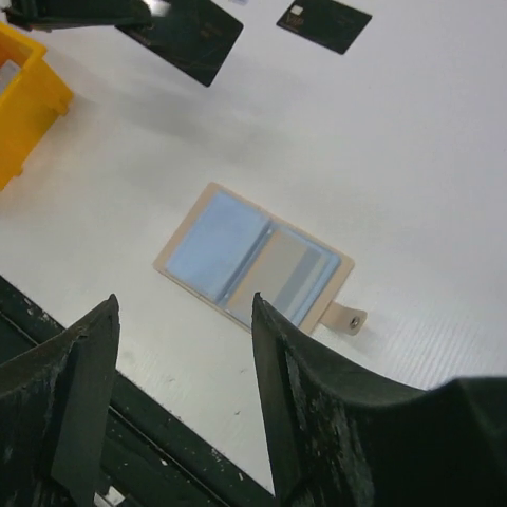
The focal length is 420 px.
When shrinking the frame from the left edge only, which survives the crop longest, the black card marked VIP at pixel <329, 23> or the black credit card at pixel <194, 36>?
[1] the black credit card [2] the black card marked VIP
[2]
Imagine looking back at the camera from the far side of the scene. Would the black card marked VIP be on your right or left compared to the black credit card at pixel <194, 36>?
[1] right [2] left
[2]
